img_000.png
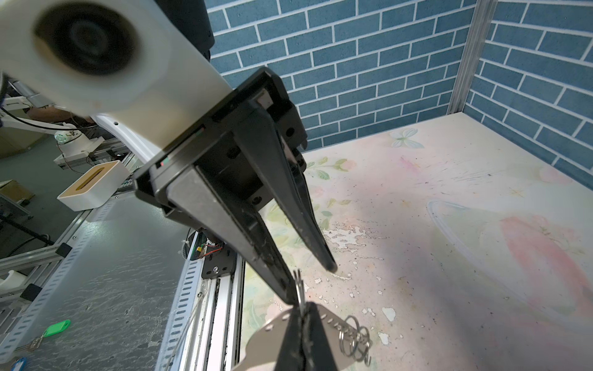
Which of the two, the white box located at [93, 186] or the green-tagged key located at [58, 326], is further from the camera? white box
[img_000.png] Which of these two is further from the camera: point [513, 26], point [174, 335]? point [513, 26]
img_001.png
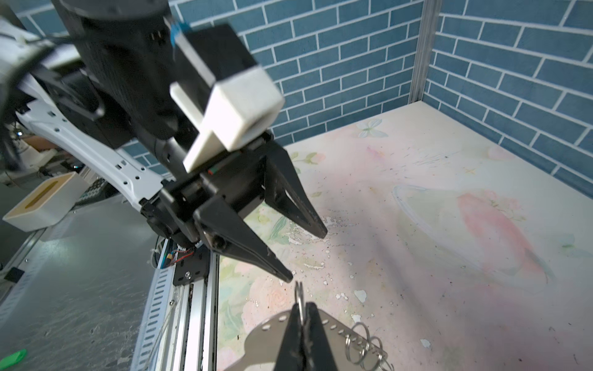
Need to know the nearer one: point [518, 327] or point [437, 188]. point [518, 327]
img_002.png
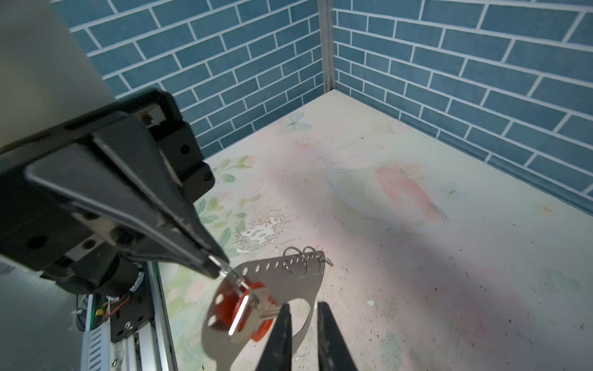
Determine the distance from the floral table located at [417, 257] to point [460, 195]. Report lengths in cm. 17.0
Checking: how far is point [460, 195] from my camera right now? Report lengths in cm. 43.4
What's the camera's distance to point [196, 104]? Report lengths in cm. 60.0
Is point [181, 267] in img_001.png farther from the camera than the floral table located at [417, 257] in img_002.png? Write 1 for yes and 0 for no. 1
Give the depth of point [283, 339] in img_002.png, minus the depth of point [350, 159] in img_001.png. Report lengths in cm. -51.1
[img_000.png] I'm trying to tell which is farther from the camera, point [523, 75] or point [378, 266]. point [523, 75]
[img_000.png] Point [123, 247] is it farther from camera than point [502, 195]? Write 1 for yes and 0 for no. 1
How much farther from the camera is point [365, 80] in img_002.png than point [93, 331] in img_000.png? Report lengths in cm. 27.3
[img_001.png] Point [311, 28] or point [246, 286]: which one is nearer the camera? point [246, 286]
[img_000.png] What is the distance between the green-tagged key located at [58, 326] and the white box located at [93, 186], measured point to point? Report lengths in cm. 42.2
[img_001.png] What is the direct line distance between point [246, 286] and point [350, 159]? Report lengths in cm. 39.7
